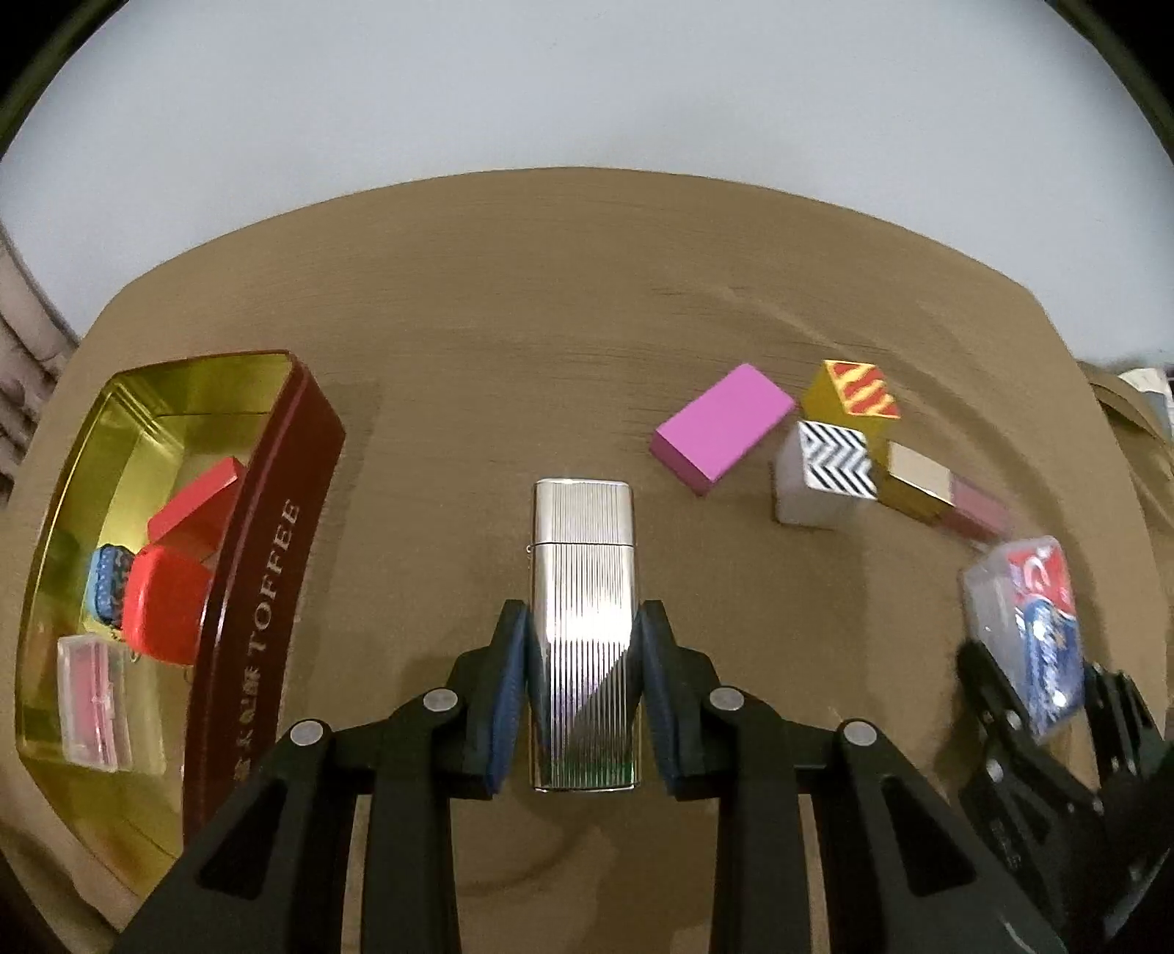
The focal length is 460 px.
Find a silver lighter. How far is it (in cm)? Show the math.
Location: (584, 610)
Endpoints: (530, 635), (633, 634)
Apparent size = √((633 - 530)² + (635 - 634)²) = 103 px
Physical size ≈ 2.5 cm
Depth = focal length · physical size / apparent size = 460 · 2.5 / 103 = 11.2 cm
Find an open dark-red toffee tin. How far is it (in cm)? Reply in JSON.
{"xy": [283, 514], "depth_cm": 14.5}
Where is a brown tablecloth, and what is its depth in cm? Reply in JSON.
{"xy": [514, 309], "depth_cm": 22.9}
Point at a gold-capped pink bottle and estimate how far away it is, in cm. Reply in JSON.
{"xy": [943, 492], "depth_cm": 16.3}
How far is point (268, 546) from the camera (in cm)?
13.6
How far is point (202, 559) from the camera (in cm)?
15.2
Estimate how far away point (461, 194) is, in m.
0.299
